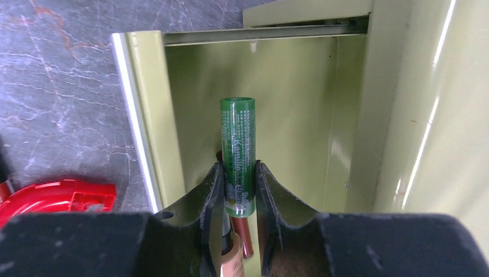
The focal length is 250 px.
Against the reddish-brown tube at column 246, row 245, in depth from the camera, the green lip balm tube at column 237, row 138 is closer.
Sliding the green lip balm tube at column 237, row 138 over to the reddish-brown tube at column 246, row 245 would move it in the image in this vertical direction: down.
Considering only the image's vertical axis, the way the green lip balm tube at column 237, row 138 lies from the tan bottle is up.
